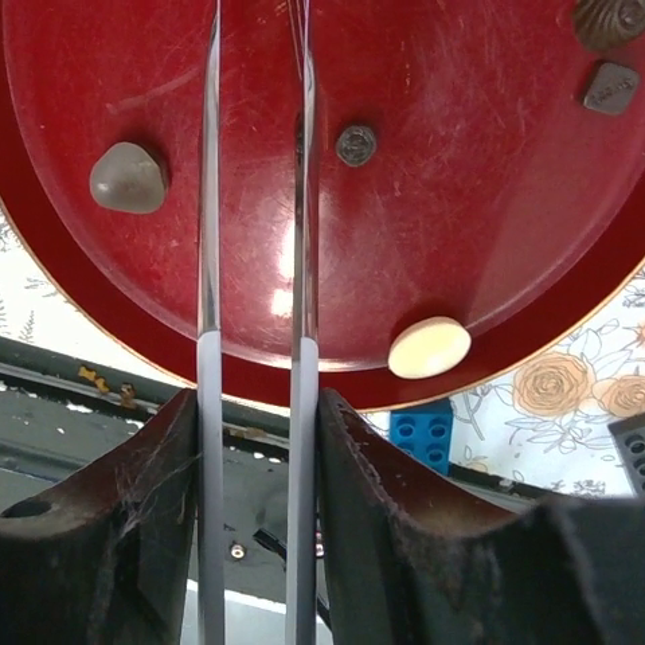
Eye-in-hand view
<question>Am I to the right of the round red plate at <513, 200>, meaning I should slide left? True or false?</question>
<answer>false</answer>
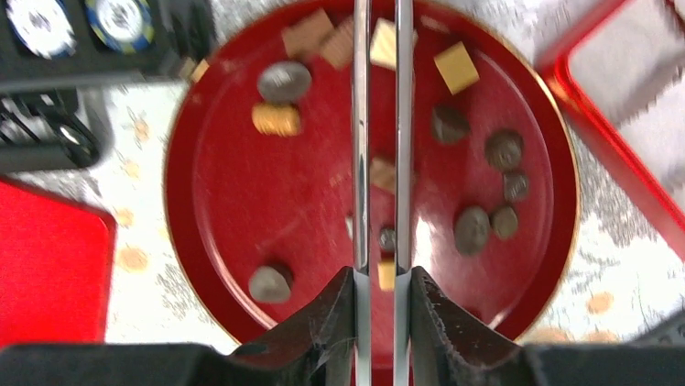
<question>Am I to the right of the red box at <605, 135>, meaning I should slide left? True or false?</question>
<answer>false</answer>
